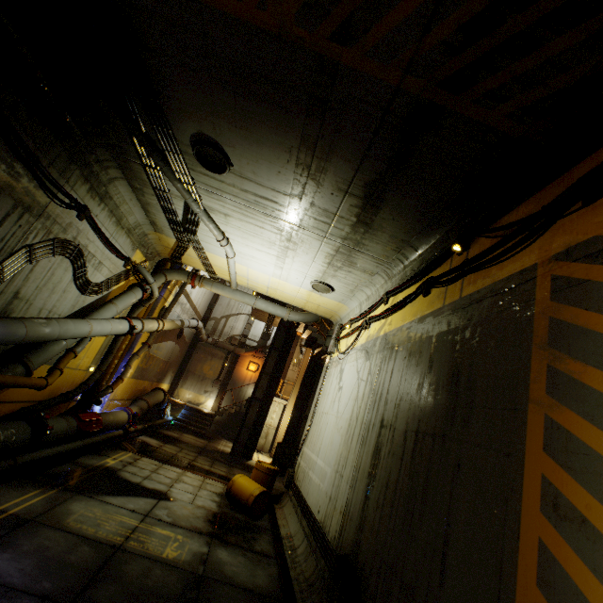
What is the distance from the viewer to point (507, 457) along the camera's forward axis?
2895mm

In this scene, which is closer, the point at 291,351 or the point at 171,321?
the point at 171,321

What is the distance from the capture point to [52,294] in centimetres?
775

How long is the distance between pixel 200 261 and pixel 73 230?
473 centimetres

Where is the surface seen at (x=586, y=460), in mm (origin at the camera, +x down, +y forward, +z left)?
(1187, 2254, -2131)

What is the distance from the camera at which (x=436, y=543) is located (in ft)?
11.0

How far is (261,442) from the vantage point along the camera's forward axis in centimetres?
2055

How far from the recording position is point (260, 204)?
286 inches

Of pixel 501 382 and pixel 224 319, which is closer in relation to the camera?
pixel 501 382

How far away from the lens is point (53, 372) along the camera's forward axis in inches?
298

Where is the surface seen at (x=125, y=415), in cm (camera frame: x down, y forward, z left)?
(474, 1248, 728)

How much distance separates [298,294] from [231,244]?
11.0 ft

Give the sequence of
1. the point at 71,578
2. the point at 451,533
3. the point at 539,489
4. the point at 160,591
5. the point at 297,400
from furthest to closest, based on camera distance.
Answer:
1. the point at 297,400
2. the point at 160,591
3. the point at 71,578
4. the point at 451,533
5. the point at 539,489

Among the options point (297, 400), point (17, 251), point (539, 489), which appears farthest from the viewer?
point (297, 400)

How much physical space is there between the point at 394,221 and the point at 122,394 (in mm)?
14549

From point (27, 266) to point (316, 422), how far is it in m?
9.08

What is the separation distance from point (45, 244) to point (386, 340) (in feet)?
26.6

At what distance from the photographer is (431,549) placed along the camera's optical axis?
338 cm

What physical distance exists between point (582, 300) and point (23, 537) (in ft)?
25.8

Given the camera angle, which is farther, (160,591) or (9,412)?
(9,412)

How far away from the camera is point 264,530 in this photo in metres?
7.89

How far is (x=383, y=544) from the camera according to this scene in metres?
4.25

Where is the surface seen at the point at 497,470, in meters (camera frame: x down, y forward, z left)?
(1.65, 2.94, -1.92)
